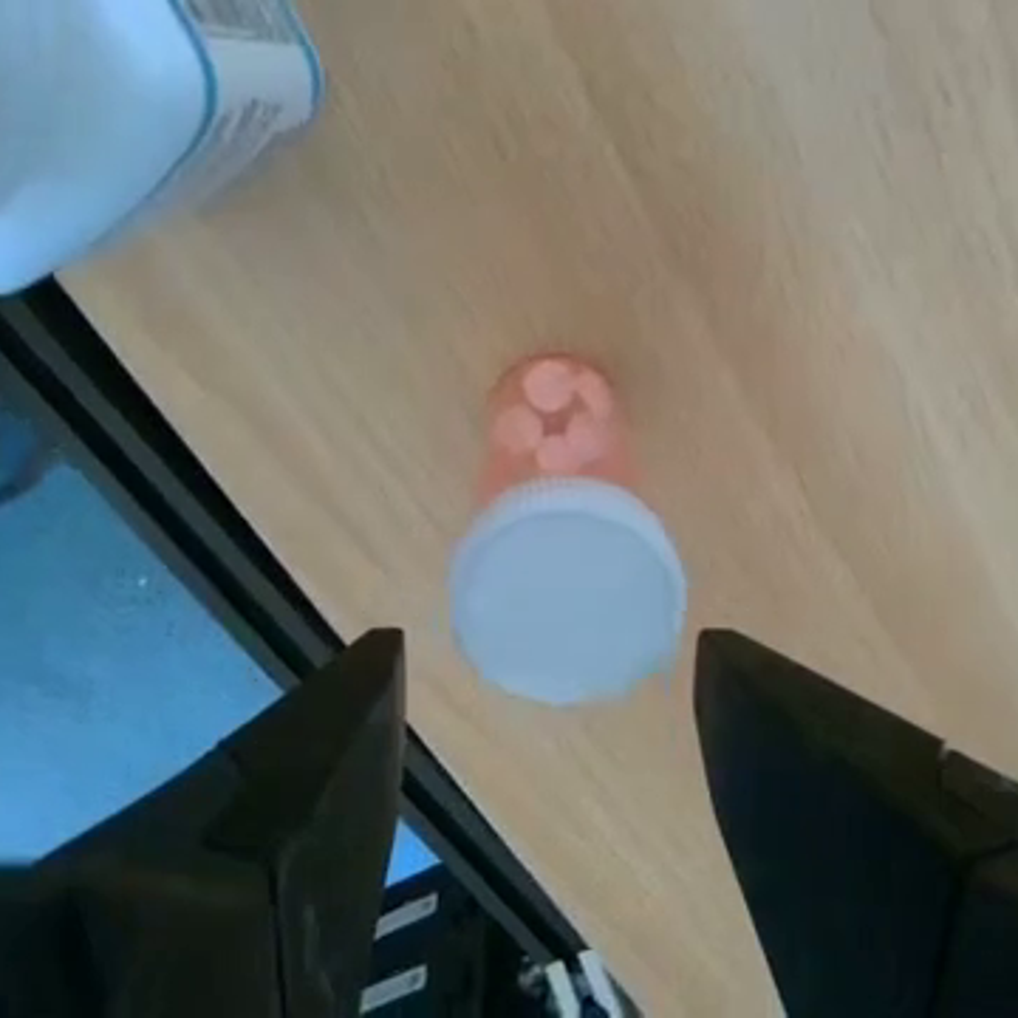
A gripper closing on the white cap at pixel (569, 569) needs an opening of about 2.6 cm.
